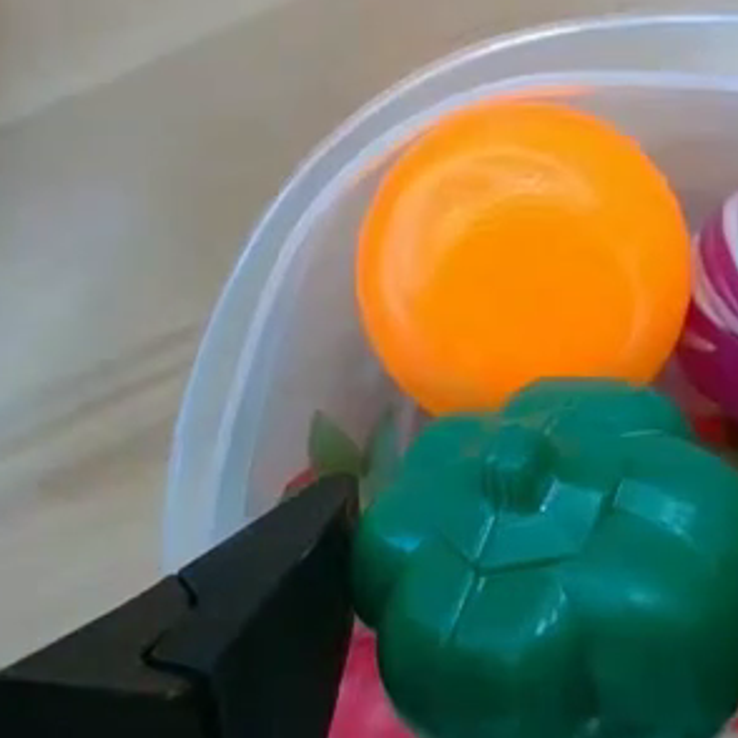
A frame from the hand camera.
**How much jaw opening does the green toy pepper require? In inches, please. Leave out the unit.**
1.7

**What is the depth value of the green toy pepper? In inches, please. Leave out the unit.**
3.1

